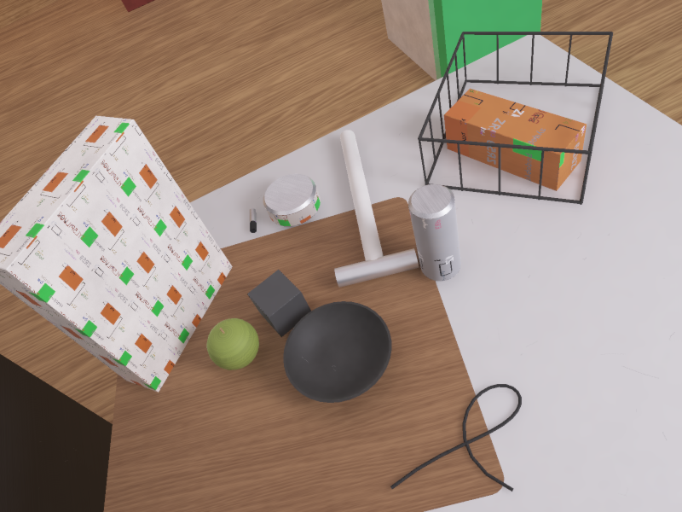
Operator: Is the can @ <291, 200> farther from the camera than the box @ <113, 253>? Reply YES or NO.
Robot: YES
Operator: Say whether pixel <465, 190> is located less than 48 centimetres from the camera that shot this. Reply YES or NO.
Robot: NO
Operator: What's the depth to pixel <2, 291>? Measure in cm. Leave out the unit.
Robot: 188.0
